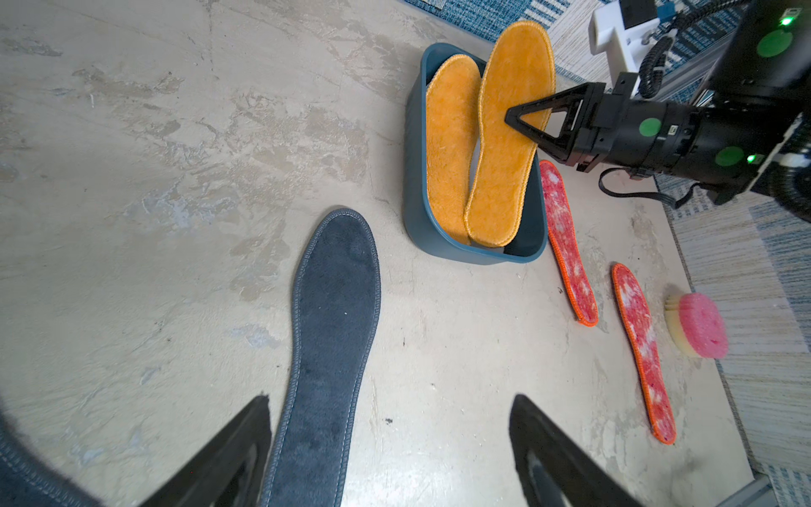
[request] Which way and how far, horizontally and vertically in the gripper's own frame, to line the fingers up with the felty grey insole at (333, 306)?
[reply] Go 2.1 in to the left and 2.9 in down.
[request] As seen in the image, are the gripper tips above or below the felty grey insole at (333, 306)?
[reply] The gripper tips appear below the felty grey insole at (333, 306) in the image.
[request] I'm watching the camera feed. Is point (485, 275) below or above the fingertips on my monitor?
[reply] In the photo, point (485, 275) is above the fingertips.
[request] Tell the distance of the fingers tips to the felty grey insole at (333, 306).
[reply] Estimated at 6.7 in.
